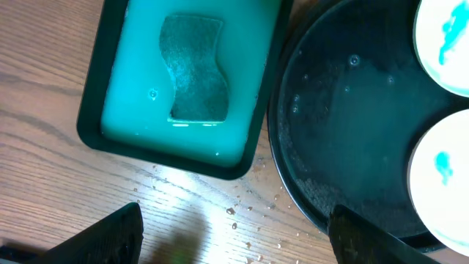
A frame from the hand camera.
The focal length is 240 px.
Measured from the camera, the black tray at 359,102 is 30.5 centimetres away.
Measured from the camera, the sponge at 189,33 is 25.6 centimetres away.
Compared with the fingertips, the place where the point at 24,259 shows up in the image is lower.
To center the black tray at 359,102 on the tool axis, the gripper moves 15.8 centimetres right and 2.7 centimetres down.
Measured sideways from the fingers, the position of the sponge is 5.1 centimetres left.
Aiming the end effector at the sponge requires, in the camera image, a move up.
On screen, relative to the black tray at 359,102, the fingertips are lower.
